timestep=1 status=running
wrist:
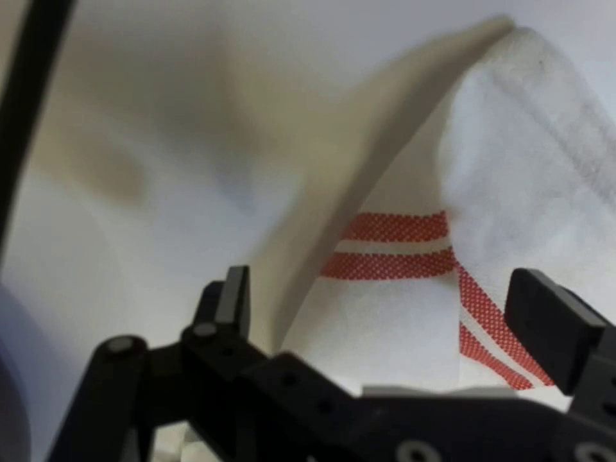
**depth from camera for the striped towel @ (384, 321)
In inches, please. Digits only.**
7.8

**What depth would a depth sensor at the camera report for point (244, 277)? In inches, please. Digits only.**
5.8

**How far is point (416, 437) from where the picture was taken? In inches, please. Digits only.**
3.1

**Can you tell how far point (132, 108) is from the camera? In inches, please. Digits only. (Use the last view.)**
6.7

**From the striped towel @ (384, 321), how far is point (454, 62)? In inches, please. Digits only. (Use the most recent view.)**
4.1

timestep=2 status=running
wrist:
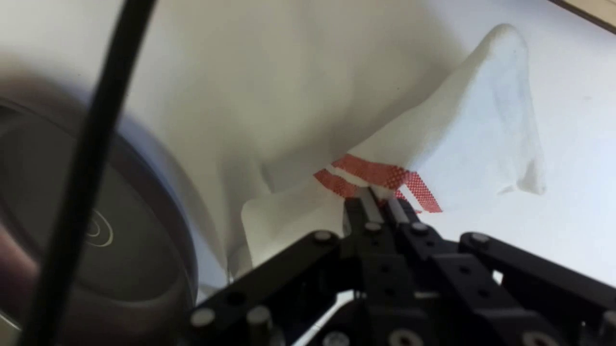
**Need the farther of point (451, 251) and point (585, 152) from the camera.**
point (585, 152)

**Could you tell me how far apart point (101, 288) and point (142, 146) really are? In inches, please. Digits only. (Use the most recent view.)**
8.5

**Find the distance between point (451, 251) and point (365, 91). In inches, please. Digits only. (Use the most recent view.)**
5.7

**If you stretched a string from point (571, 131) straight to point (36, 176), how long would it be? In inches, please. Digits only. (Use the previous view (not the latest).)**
8.0

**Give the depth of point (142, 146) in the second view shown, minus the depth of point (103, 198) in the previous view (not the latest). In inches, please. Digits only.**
4.0

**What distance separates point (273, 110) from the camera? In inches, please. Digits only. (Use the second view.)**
10.1

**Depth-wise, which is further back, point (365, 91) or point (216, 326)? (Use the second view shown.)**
point (365, 91)

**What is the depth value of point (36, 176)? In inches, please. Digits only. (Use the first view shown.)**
7.4

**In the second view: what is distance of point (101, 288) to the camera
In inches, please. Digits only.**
16.0

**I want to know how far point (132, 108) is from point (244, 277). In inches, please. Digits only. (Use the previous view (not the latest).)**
3.1

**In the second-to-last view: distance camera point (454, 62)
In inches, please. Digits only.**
6.2

